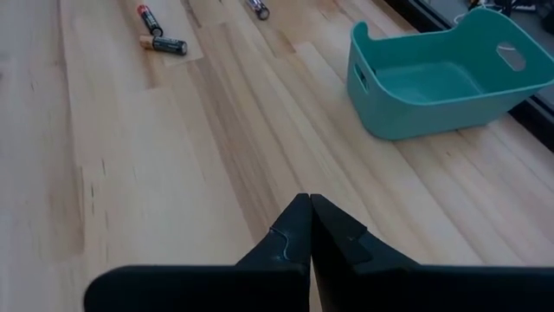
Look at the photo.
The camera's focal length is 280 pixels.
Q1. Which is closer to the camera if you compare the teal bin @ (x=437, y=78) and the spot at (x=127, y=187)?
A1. The spot at (x=127, y=187) is closer to the camera.

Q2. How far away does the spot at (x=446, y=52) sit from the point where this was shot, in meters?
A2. Its depth is about 0.289 m.

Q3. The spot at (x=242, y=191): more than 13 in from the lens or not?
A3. no

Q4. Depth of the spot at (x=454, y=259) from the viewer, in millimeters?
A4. The camera is 198 mm from the spot at (x=454, y=259).

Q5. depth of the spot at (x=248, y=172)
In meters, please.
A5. 0.229 m or so.

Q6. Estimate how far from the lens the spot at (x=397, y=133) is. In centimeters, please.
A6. Looks like 24.0 cm.

